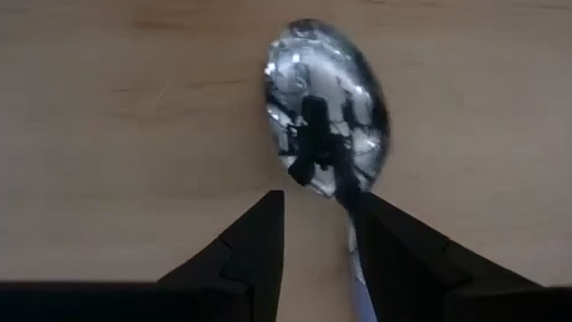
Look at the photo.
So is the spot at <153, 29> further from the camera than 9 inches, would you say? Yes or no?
no
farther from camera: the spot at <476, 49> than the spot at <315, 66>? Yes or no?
yes
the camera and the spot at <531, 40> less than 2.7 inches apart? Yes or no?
no
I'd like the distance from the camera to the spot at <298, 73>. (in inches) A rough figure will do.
4 inches.
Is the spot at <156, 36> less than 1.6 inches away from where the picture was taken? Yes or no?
no
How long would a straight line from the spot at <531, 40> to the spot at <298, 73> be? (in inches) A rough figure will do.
~3 inches
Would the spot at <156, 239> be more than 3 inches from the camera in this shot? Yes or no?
yes
